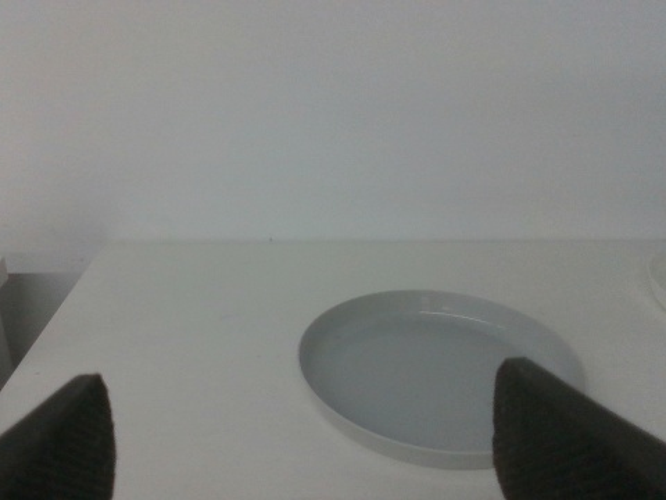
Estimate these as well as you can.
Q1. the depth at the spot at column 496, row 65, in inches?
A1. 22.5

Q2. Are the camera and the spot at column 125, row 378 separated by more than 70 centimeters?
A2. no

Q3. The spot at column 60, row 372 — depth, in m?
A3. 0.430

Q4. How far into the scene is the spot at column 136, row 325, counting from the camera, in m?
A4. 0.490

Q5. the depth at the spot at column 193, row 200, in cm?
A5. 62.3

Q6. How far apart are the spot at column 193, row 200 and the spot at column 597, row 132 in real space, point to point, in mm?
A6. 389

